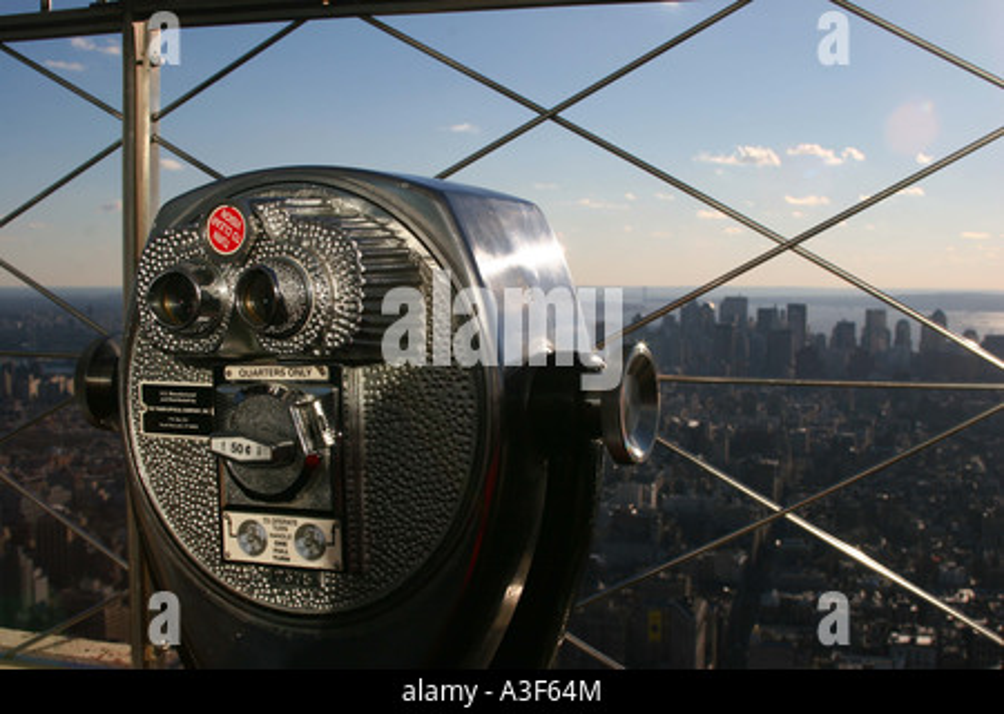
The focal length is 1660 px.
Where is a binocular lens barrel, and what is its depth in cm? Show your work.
Location: (273, 297)
Endpoints: (239, 280), (304, 315)
Span in pixels = sqrt((304 - 239)^2 + (315 - 280)^2) = 74 px
True span: about 6.0 cm
Distance from the camera = focal length * true span / span in pixels = 1660 * 6.0 / 74 = 134.6 cm
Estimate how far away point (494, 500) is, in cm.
133.6
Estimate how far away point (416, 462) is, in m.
1.359
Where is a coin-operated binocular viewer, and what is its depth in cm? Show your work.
Location: (364, 422)
Endpoints: (141, 266), (578, 574)
Span in pixels = sqrt((578 - 141)^2 + (574 - 266)^2) = 535 px
True span: about 44.5 cm
Distance from the camera = focal length * true span / span in pixels = 1660 * 44.5 / 535 = 138.1 cm
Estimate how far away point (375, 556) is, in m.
1.377
